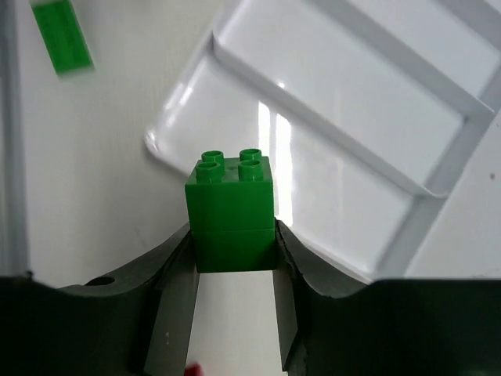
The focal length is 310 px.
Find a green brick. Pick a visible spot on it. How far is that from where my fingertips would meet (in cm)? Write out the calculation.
Where the fingertips would meet: pixel (237, 226), depth ≈ 14.9 cm
Green brick: pixel (55, 16), depth ≈ 27.0 cm
Forward = object depth - fingertip depth = 27.0 - 14.9 = 12.1 cm
Right of the fingertips ≈ -16.8 cm
Down from the fingertips ≈ -17.3 cm
Distance = sqrt(forward^2 + right^2 + down^2) = sqrt(12.1^2 + (-16.8)^2 + (-17.3)^2) = 27.0 cm
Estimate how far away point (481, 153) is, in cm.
33.1
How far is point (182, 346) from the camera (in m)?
0.10
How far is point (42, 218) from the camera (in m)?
0.29
